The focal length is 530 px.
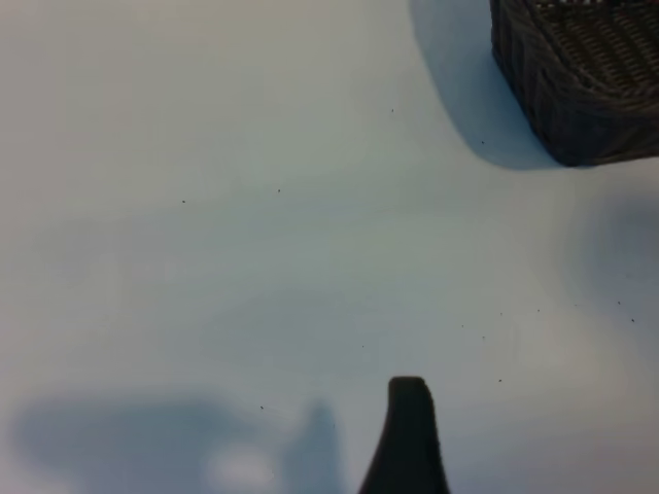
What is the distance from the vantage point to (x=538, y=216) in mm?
299

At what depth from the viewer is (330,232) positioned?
29.2cm

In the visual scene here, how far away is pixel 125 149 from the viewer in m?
0.318

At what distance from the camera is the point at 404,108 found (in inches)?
13.30

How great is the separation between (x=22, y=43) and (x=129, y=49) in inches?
2.86

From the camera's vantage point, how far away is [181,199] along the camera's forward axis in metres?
0.301

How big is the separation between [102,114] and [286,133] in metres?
0.115

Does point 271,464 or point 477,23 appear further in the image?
point 477,23

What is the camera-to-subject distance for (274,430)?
0.789 feet

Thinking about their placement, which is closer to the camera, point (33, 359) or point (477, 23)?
point (33, 359)

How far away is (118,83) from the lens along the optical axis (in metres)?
0.344

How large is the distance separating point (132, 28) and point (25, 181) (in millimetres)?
135

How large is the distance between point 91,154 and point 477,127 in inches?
9.18

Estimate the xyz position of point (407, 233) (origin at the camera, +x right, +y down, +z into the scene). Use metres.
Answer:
(0.039, 0.000, 0.292)

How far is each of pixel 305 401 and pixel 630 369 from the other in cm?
15.6

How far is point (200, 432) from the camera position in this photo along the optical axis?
240 mm

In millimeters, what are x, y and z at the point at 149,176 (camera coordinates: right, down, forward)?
(-108, -33, 308)

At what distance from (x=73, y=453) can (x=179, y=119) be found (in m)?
0.193

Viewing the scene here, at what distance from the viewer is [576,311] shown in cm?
27.1

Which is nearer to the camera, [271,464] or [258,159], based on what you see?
[271,464]

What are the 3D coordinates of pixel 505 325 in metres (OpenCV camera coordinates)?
(0.084, 0.046, 0.267)
